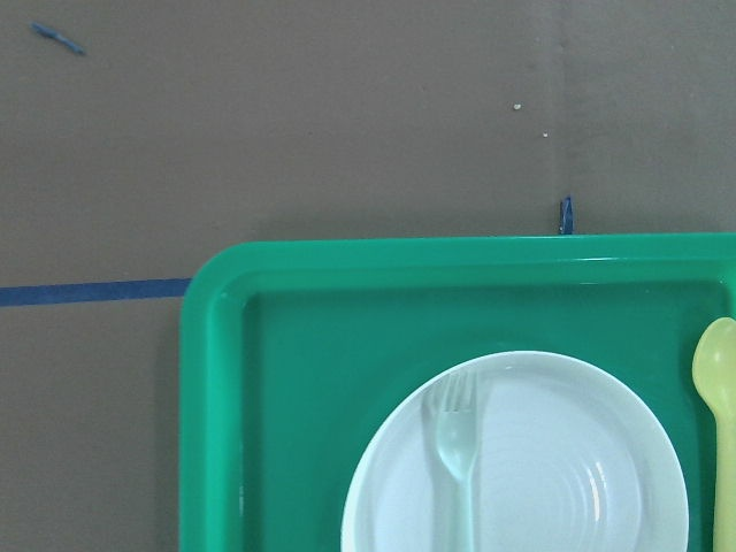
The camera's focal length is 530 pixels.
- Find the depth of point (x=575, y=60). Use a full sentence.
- Point (x=575, y=60) appears at a camera distance of 30.9 cm.
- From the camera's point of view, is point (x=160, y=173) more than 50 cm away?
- no
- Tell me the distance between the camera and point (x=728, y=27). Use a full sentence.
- From the lens, point (x=728, y=27) is about 32.0 cm away.
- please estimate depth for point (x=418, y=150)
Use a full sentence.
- The picture puts point (x=418, y=150) at a depth of 29.8 cm.
